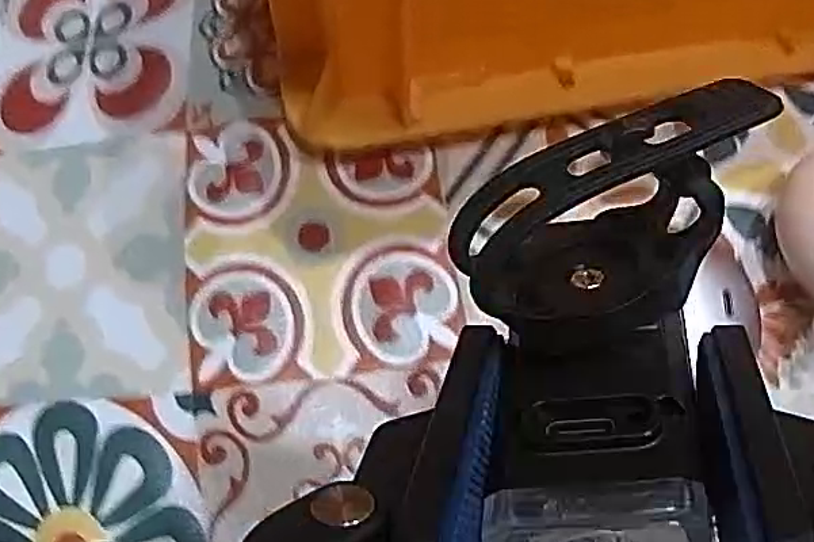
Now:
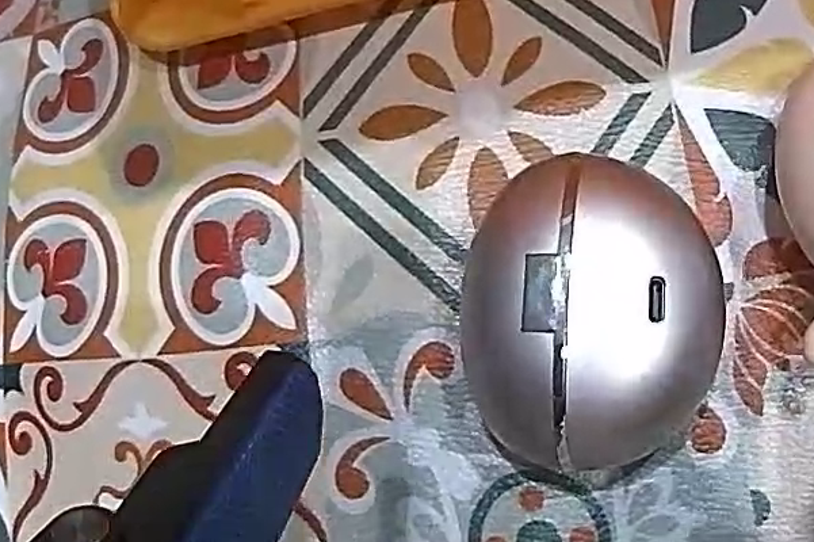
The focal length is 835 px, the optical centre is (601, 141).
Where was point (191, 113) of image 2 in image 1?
[353, 199]
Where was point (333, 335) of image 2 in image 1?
hidden
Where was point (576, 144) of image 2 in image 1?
hidden
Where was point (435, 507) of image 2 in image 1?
hidden
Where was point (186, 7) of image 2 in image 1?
[352, 119]
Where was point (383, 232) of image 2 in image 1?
hidden
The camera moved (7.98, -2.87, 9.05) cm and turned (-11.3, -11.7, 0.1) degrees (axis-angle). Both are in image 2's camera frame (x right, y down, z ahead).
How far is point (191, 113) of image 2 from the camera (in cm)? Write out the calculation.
In image 1: (353, 199)
Lens distortion: too large to triangulate
Estimated depth ≈ 19.9 cm
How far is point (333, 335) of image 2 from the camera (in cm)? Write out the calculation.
In image 1: hidden, so can't triangulate
Estimated depth ≈ 17.8 cm
